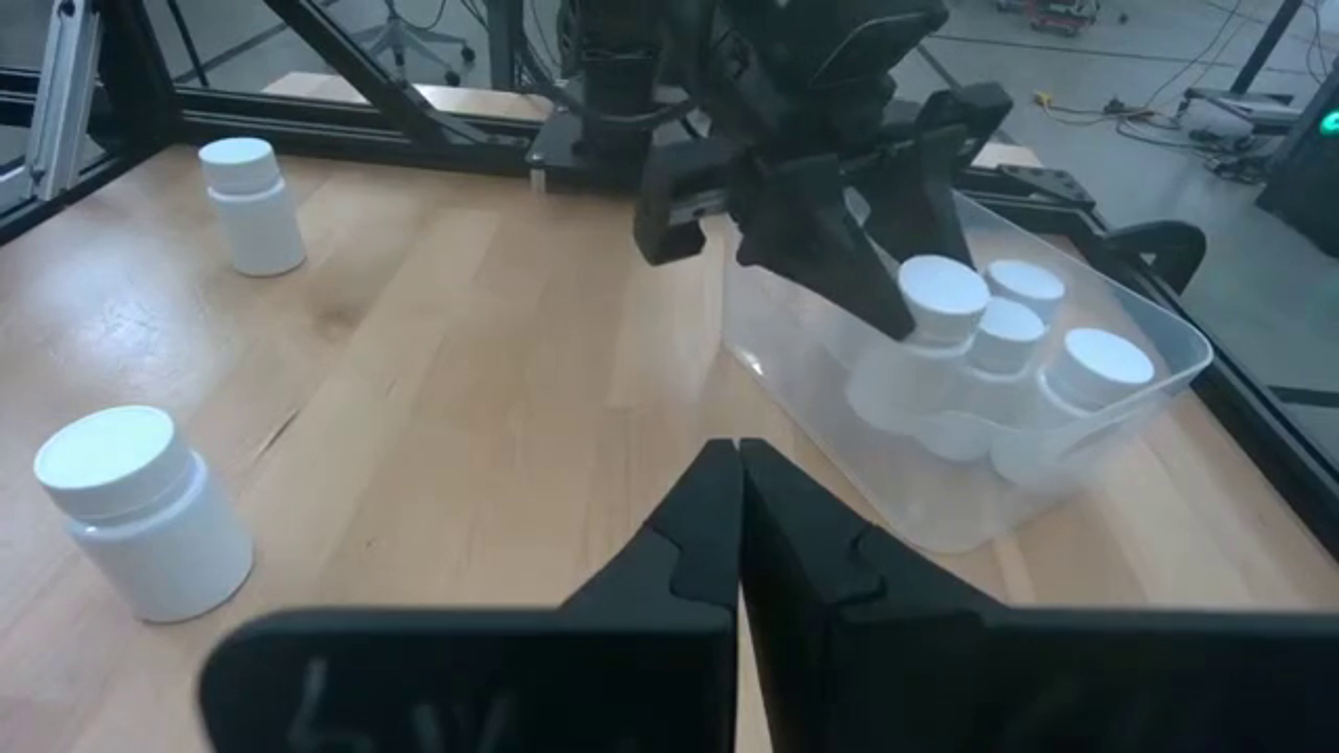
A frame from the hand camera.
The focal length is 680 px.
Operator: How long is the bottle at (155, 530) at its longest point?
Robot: 7.6 cm or so.
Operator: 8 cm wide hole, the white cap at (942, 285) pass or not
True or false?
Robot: True
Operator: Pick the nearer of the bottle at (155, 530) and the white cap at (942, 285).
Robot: The bottle is nearer.
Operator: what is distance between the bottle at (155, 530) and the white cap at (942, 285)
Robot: Looks like 29.1 cm.
